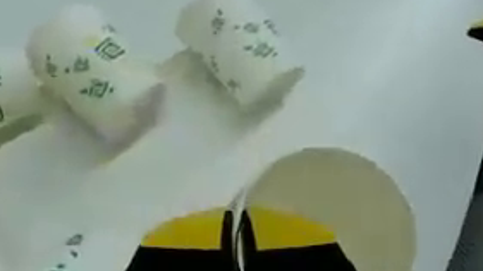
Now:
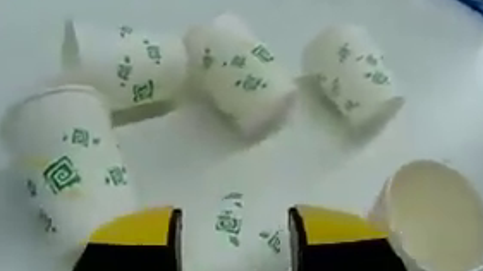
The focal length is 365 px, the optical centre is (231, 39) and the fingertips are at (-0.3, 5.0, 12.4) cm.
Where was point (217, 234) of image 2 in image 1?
out of view
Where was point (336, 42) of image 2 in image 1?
[209, 10]
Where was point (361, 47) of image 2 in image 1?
[240, 13]
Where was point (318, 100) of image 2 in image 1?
[204, 77]
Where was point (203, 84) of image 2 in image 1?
[56, 93]
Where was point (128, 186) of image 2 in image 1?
out of view
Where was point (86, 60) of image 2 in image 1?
out of view
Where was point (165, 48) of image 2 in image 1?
[5, 66]
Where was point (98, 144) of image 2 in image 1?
out of view
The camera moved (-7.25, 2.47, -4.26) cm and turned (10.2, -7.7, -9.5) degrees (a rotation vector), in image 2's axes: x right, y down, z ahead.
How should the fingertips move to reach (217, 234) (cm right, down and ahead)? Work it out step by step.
In image 1: out of view, so can't triangulate
Estimated depth ≈ 14.4 cm
Right of the camera ≈ -0.6 cm
Down from the camera ≈ 8.6 cm
From the fingertips = (right, down, depth) − fingertips = (-0.6, 8.6, 14.4) − (-0.3, 5.0, 12.4) = (-0.3, 3.6, 2.0) cm
Between the fingers? no
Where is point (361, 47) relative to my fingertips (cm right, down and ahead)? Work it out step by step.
In image 1: (240, 13)
Lens distortion: too large to triangulate
Estimated depth ≈ 29.8 cm
Right of the camera ≈ 11.1 cm
Down from the camera ≈ 0.7 cm
From the fingertips = (right, down, depth) − fingertips = (11.1, 0.7, 29.8) − (-0.3, 5.0, 12.4) = (11.4, -4.3, 17.4) cm
Between the fingers? no
